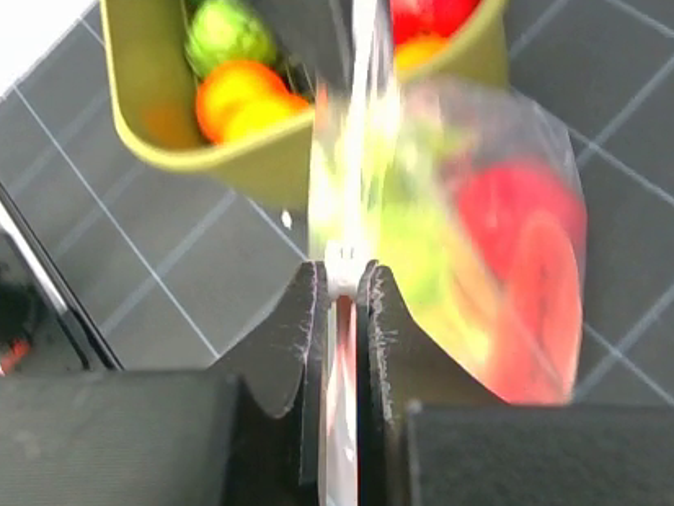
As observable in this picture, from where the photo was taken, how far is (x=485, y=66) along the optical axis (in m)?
0.394

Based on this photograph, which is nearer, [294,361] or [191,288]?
[294,361]

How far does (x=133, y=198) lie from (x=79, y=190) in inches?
2.74

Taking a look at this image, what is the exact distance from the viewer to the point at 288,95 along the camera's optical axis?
488 millimetres

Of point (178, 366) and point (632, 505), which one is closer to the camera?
point (632, 505)

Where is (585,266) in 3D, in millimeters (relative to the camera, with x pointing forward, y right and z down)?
(450, 176, 10)

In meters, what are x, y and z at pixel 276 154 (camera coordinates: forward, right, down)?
(0.397, -0.038, -0.062)

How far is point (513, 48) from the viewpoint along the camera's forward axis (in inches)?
20.14

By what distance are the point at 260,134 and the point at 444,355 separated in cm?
30.2

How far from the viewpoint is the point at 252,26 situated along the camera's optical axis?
508mm

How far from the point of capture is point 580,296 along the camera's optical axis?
0.446m

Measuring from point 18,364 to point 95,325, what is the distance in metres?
0.079

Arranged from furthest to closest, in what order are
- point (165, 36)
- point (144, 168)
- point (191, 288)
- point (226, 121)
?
point (144, 168) > point (191, 288) > point (165, 36) > point (226, 121)

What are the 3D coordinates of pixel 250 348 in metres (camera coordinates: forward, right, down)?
(0.092, -0.012, 0.013)

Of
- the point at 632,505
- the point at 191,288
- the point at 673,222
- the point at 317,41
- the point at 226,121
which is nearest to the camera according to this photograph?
the point at 632,505

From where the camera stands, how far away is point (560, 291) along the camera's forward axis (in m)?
0.427

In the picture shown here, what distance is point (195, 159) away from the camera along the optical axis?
1.265 ft

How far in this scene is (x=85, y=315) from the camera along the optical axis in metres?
0.608

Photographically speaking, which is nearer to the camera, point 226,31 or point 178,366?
point 226,31

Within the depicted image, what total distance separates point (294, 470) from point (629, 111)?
0.466 m

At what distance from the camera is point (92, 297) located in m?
0.598

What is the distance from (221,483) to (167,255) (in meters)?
0.557

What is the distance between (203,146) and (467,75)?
0.731 ft
